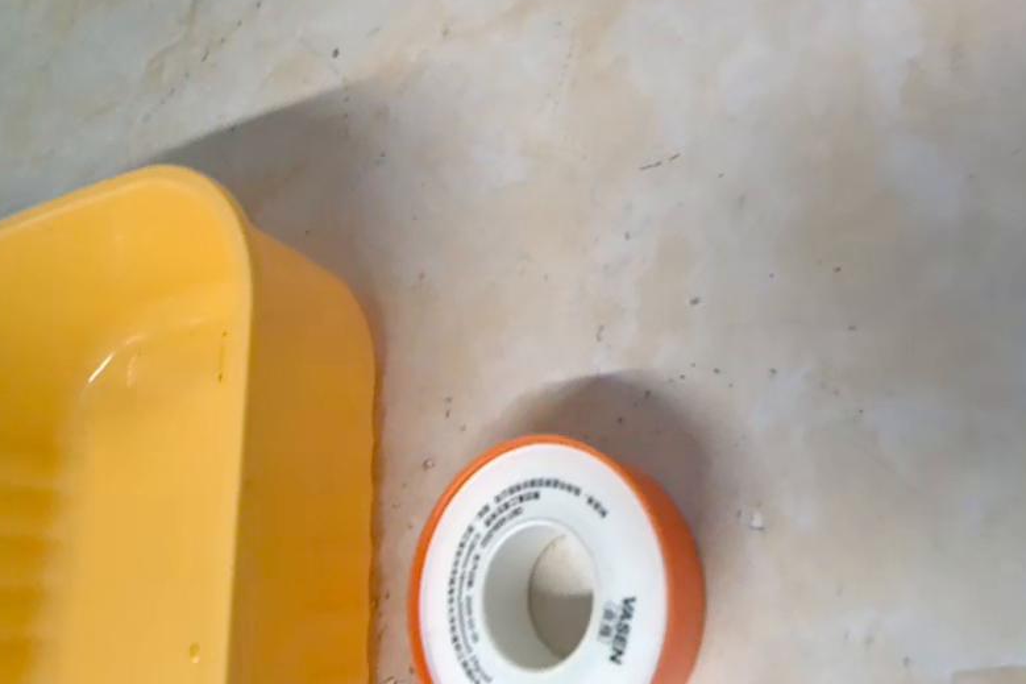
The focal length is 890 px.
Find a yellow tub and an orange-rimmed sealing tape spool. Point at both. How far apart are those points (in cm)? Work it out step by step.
Yellow tub: at (106, 542), depth ≈ 30.5 cm
Orange-rimmed sealing tape spool: at (553, 575), depth ≈ 23.6 cm
Difference in the image plane ≈ 15.8 cm
Depth difference = 30.5 − 23.6 = 6.9 cm
Straight-line distance = √(difference in the image plane² + depth difference²) = √(15.8² + 6.9²) = 17.2 cm
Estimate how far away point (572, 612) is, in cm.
23.1
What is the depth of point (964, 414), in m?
0.203
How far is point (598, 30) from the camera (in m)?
0.277
